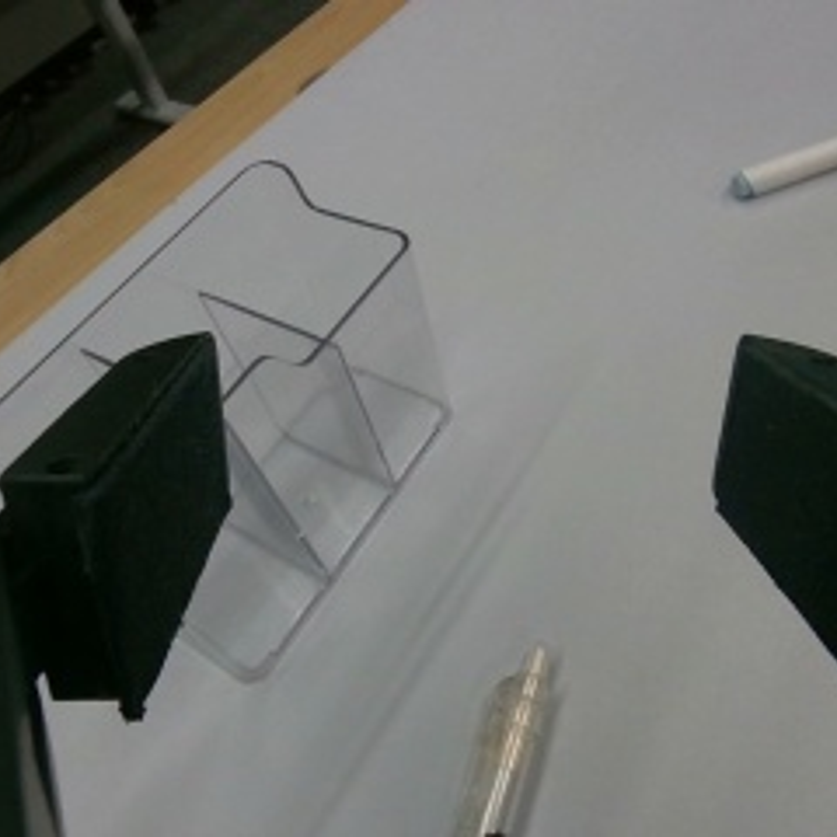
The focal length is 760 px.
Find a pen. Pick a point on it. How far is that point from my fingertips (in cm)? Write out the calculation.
Where the fingertips would meet: at (452, 385), depth: about 10.8 cm
Pen: at (507, 741), depth: about 21.5 cm
Ahead = object depth - fingertip depth = 21.5 - 10.8 = 10.7 cm
Right of the fingertips: about 2.1 cm
Down from the fingertips: about 9.7 cm
Distance = sqrt(ahead^2 + right^2 + down^2) = sqrt(10.7^2 + 2.1^2 + 9.7^2) = 14.6 cm
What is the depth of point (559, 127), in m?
0.399
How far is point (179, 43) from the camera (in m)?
2.155
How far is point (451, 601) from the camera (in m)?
0.252
